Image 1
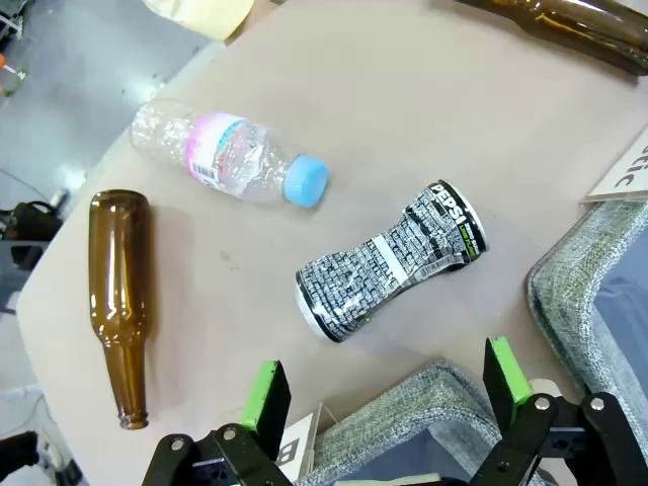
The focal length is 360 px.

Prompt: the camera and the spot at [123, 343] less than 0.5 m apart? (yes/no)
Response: Yes

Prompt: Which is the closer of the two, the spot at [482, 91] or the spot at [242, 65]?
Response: The spot at [482, 91]

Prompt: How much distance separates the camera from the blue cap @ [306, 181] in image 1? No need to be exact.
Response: About 0.22 m

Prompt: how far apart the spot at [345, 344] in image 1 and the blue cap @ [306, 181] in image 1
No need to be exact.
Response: About 0.11 m

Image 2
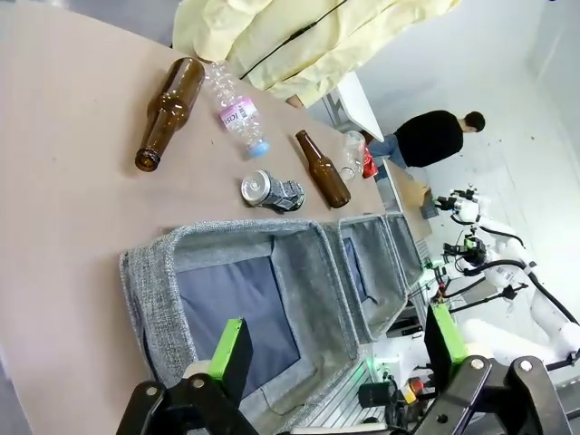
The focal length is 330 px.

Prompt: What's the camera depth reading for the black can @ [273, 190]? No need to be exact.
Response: About 0.47 m

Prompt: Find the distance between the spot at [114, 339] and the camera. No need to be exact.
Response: About 0.25 m

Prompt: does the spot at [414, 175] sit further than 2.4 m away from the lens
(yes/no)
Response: Yes

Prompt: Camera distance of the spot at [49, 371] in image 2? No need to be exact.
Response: About 0.19 m

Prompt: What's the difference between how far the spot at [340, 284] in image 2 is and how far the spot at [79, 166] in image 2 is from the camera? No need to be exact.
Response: About 0.20 m

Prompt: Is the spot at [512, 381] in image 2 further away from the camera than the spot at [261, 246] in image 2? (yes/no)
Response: No

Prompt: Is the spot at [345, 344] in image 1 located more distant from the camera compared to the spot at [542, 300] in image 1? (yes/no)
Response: Yes

